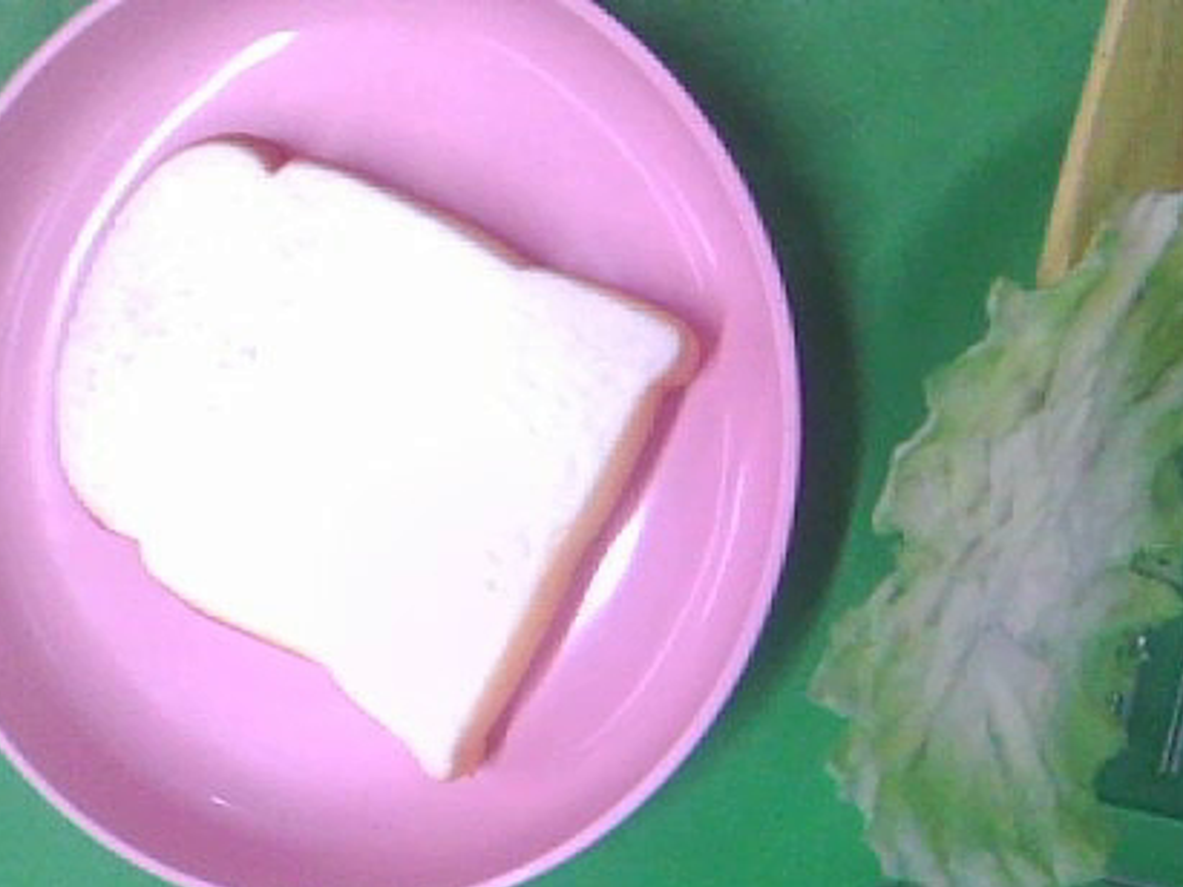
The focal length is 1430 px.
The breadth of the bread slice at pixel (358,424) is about 13.2 cm.
